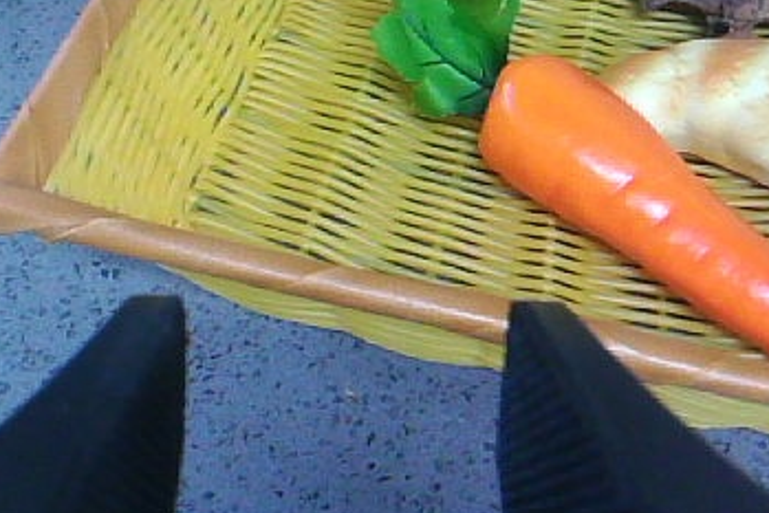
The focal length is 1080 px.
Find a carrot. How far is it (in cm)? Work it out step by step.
Location: (565, 139)
Edges: (575, 227), (659, 136)
Size in pixels = sqrt((659 - 575)^2 + (227 - 136)^2) = 124 px
Physical size ≈ 3.6 cm
Depth = focal length * physical size / size in pixels = 1080 * 3.6 / 124 = 31.4 cm
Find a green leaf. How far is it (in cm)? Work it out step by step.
Location: (443, 38)
Edges: (376, 24), (505, 55)
Size in pixels = sqrt((505 - 376)^2 + (55 - 24)^2) = 133 px
Physical size ≈ 4.2 cm
Depth = focal length * physical size / size in pixels = 1080 * 4.2 / 133 = 34.1 cm
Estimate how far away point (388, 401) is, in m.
0.30
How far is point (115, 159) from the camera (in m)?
0.28
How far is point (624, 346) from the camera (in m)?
0.23
